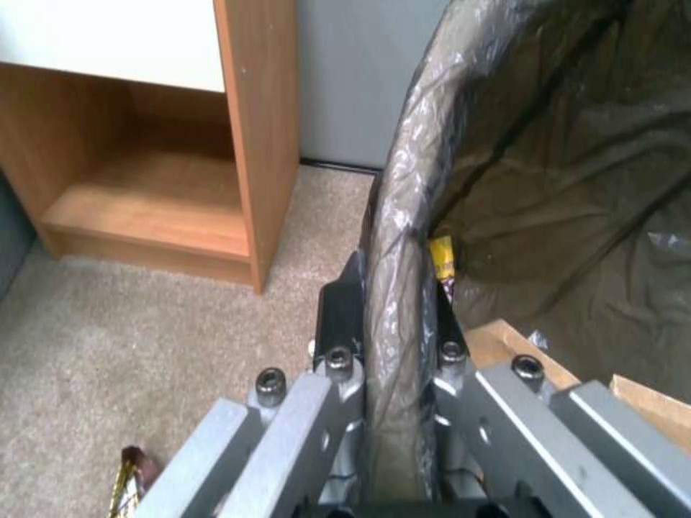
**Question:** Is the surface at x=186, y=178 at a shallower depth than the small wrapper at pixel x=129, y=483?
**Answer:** No.

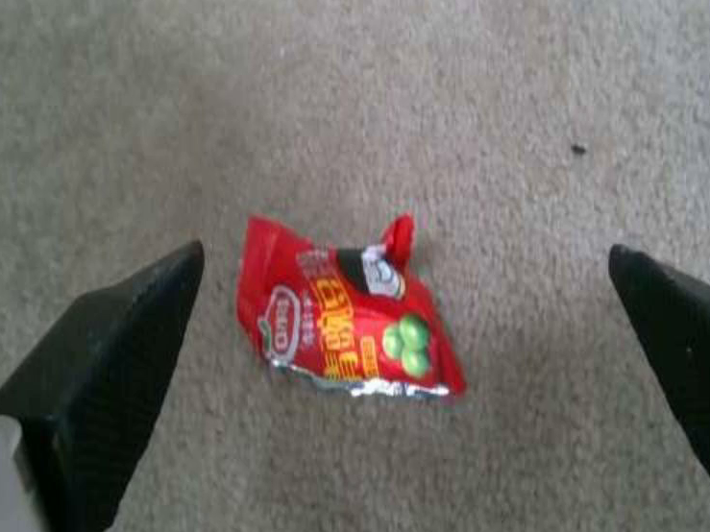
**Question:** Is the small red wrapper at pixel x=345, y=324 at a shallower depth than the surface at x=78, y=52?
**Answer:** Yes.

